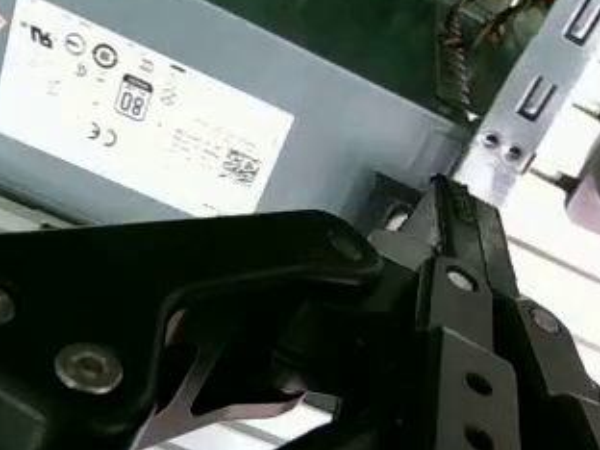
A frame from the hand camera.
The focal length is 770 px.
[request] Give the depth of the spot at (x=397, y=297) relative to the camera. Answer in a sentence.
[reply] The depth is 12 cm.
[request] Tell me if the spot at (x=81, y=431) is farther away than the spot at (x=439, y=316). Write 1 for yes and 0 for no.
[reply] 0
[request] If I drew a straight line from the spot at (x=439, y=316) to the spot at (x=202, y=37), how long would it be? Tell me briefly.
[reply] Roughly 13 cm.
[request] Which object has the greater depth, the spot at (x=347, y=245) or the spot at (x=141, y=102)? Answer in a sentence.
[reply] My answer is the spot at (x=141, y=102).
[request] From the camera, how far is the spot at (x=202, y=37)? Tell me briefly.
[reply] 21 cm from the camera.
